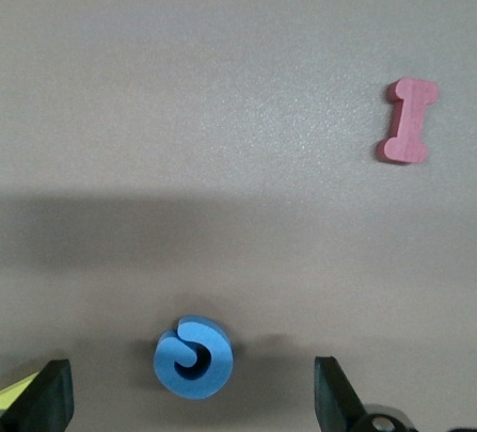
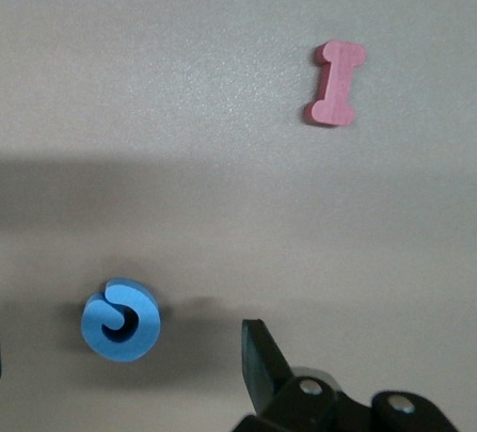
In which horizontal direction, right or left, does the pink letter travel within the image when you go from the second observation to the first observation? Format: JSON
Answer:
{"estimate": "right"}
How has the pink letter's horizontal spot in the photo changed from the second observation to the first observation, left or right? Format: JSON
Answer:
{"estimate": "right"}
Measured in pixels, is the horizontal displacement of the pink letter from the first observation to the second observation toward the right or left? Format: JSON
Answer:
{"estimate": "left"}
